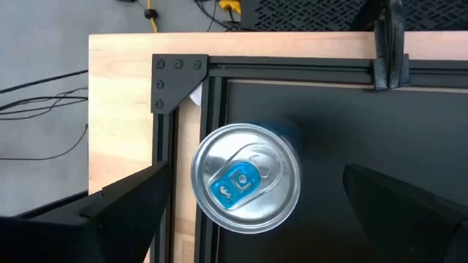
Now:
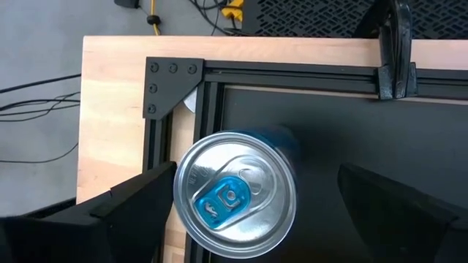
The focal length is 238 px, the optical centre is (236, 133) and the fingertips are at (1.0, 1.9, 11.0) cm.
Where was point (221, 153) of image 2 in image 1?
[233, 142]
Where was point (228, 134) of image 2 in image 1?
[239, 125]
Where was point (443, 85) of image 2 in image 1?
[434, 75]
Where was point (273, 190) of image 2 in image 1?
[279, 173]
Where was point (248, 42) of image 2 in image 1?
[250, 37]
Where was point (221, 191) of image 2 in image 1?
[234, 176]
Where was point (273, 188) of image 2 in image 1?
[279, 172]
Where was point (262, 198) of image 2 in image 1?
[270, 180]
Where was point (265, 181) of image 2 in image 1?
[272, 165]
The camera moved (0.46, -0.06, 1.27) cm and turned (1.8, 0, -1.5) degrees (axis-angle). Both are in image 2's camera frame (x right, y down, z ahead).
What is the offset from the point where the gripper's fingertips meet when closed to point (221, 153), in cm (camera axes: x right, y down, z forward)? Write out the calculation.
Match in image 1: (233, 142)
Lens distortion: small
With the camera's turn undone = (233, 142) rotated by (-1.8, 0, 1.5) degrees = (233, 149)
Disparity in x = 233 - 221 = 12 px
Pixels from centre = 233 - 236 = -3 px
Depth = (focal length × move right - pixels from centre × move ahead) / disparity = (238 × 0.46 - (-3) × 1.27) / 12 = (109.48 - (-3.81)) / 12 = 113.29 / 12 = 9.4 cm
Right of the camera = (x - centre x) × depth / focal length = (221 - 236) × 9.4 / 238 = -0.6 cm
Down from the camera = (y - centre y) × depth / focal length = (153 - 133) × 9.4 / 238 = 0.8 cm
Offset = (right, down, depth) - fingertips = (-0.6, 0.8, 9.4) - (1.0, 1.9, 11.0) = (-1.6, -1.1, -1.6) cm
Would the fingertips close on that exact spot? maybe
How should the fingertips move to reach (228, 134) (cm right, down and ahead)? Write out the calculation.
Match in image 1: (239, 125)
Lens distortion: small
With the camera's turn undone = (239, 125) rotated by (-1.8, 0, 1.5) degrees = (239, 133)
Disparity in x = 239 - 228 = 11 px
Pixels from centre = 239 - 236 = 3 px
Depth = (focal length × move right - pixels from centre × move ahead) / disparity = (238 × 0.46 - 3 × 1.27) / 11 = (109.48 - 3.81) / 11 = 105.67 / 11 = 9.6 cm
Right of the camera = (x - centre x) × depth / focal length = (228 - 236) × 9.6 / 238 = -0.3 cm
Down from the camera = (y - centre y) × depth / focal length = (134 - 133) × 9.6 / 238 = 0.0 cm
Offset = (right, down, depth) - fingertips = (-0.3, 0.0, 9.6) - (1.0, 1.9, 11.0) = (-1.3, -1.9, -1.4) cm
Would the fingertips close on that exact spot? no
